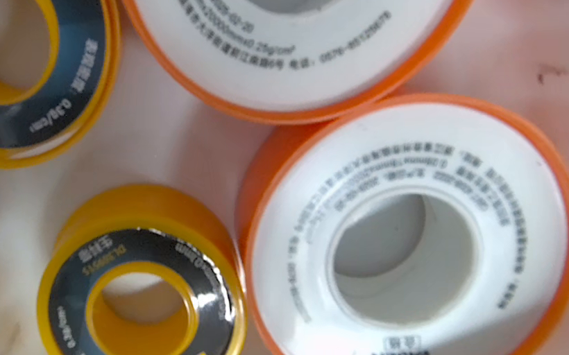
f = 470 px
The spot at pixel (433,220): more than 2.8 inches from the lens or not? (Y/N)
Y
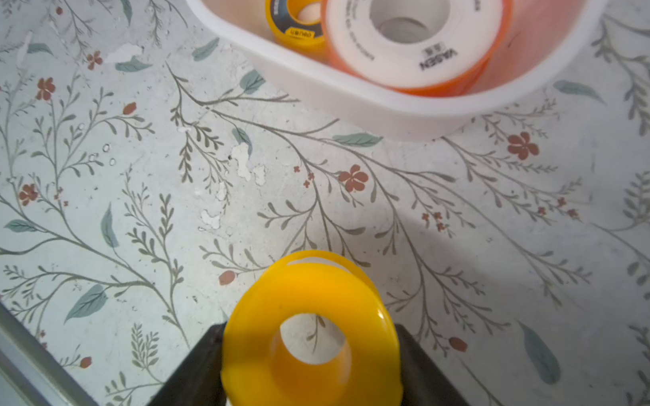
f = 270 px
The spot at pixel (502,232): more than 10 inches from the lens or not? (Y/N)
N
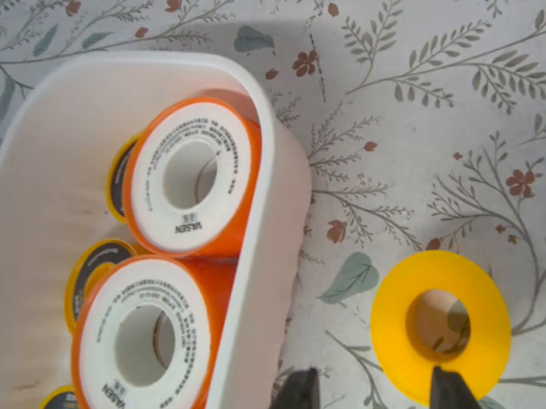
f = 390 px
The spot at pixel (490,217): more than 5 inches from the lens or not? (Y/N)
Y
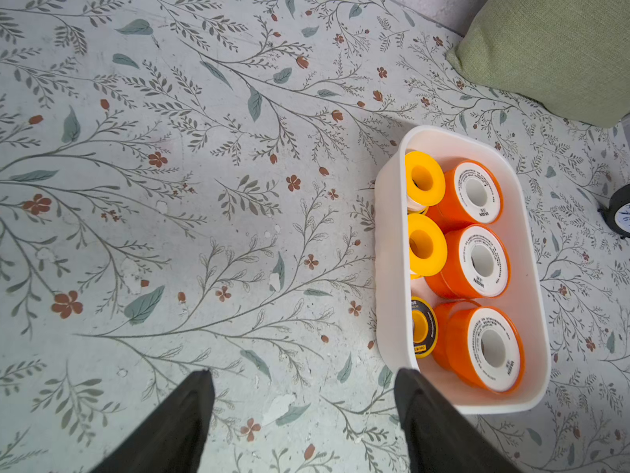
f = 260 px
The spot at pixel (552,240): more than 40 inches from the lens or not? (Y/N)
N
